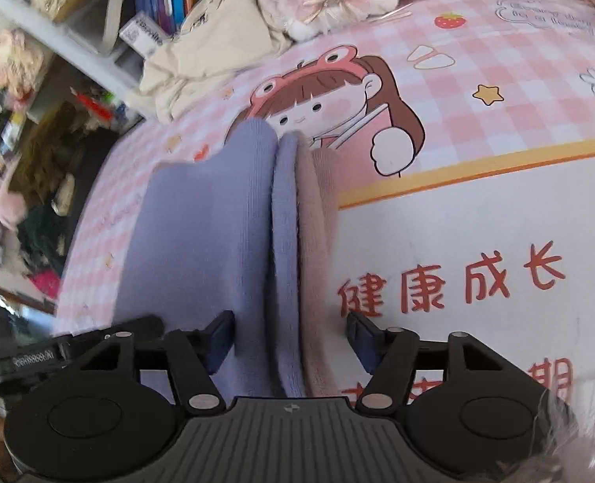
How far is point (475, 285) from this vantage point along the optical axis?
13.4 cm

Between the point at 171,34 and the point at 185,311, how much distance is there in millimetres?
550

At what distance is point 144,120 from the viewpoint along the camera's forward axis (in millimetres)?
550

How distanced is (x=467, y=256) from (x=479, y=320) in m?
0.04

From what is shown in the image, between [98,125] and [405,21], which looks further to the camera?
[98,125]

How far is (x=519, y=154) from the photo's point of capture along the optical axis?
0.14 metres

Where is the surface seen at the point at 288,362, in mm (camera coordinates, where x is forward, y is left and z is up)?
(119, 4, -52)

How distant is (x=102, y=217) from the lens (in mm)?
449

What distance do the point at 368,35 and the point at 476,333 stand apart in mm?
317

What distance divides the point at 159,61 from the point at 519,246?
0.54 m

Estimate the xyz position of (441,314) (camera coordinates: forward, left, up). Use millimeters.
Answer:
(138, -76, -38)

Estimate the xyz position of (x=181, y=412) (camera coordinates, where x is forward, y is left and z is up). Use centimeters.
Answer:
(5.1, 2.4, -3.6)

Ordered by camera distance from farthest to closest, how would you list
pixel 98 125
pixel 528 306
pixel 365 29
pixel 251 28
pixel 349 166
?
pixel 98 125
pixel 251 28
pixel 365 29
pixel 349 166
pixel 528 306

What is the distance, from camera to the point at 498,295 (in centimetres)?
12.5

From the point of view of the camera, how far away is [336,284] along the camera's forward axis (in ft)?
0.58

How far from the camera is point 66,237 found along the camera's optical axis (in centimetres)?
52.8

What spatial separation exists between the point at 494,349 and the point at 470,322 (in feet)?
0.07

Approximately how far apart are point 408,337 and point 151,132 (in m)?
0.55

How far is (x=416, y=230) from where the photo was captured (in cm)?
16.3

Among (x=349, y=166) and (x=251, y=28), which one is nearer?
(x=349, y=166)

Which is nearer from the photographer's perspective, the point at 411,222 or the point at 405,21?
the point at 411,222

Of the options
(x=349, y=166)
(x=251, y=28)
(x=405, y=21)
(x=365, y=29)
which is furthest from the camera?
(x=251, y=28)

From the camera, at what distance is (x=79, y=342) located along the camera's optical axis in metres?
0.13
